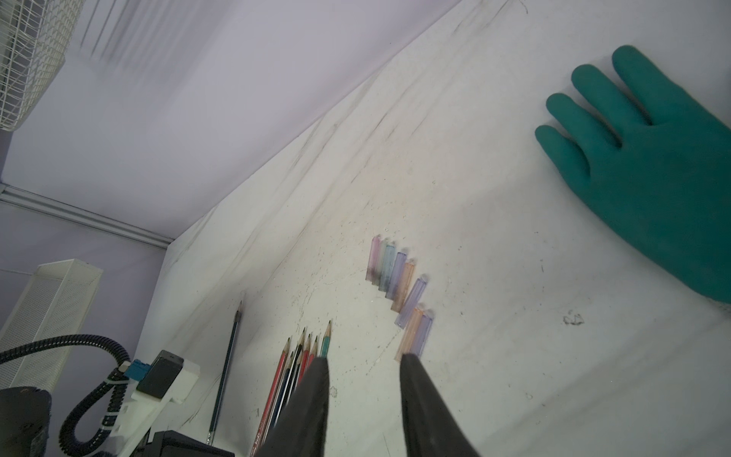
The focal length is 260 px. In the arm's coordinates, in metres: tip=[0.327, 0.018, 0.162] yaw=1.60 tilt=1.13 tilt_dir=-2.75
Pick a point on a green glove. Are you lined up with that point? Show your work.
Green glove: at (648, 173)
Going straight down, the gripper lands at: (477, 379)
Error right in the image ≈ 0.136 m
Error up in the image ≈ 0.106 m
Image right, in the arm's axes = (cos(yaw), sin(yaw)) = (cos(1.60), sin(1.60)) = (-0.029, 1.000)
Image up, in the arm's axes = (-sin(yaw), cos(yaw)) = (-1.000, -0.029)
Move = error right * image right + error up * image up = 0.136 * (-0.029, 1.000) + 0.106 * (-1.000, -0.029) = (-0.110, 0.133) m
Target = tip + move = (0.327, 0.018) + (-0.110, 0.133) = (0.217, 0.151) m
Distance to move = sqrt((-0.110)^2 + 0.133^2) = 0.173 m
Lined up (within 0.02 m)? 0.173 >= 0.02, so no
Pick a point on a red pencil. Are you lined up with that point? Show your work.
Red pencil: at (285, 351)
Going straight down, the gripper lands at: (477, 379)
Error right in the image ≈ -0.230 m
Error up in the image ≈ 0.031 m
Image right, in the arm's axes = (cos(yaw), sin(yaw)) = (cos(1.60), sin(1.60)) = (-0.029, 1.000)
Image up, in the arm's axes = (-sin(yaw), cos(yaw)) = (-1.000, -0.029)
Move = error right * image right + error up * image up = -0.230 * (-0.029, 1.000) + 0.031 * (-1.000, -0.029) = (-0.024, -0.231) m
Target = tip + move = (0.327, 0.018) + (-0.024, -0.231) = (0.303, -0.213) m
Distance to move = sqrt((-0.024)^2 + (-0.231)^2) = 0.232 m
Lined up (within 0.02 m)? 0.232 >= 0.02, so no
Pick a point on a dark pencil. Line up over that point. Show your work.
Dark pencil: at (240, 311)
Going straight down, the gripper lands at: (477, 379)
Error right in the image ≈ -0.358 m
Error up in the image ≈ 0.094 m
Image right, in the arm's axes = (cos(yaw), sin(yaw)) = (cos(1.60), sin(1.60)) = (-0.029, 1.000)
Image up, in the arm's axes = (-sin(yaw), cos(yaw)) = (-1.000, -0.029)
Move = error right * image right + error up * image up = -0.358 * (-0.029, 1.000) + 0.094 * (-1.000, -0.029) = (-0.084, -0.361) m
Target = tip + move = (0.327, 0.018) + (-0.084, -0.361) = (0.243, -0.343) m
Distance to move = sqrt((-0.084)^2 + (-0.361)^2) = 0.371 m
Lined up before the move (within 0.02 m)? 0.371 >= 0.02, so no
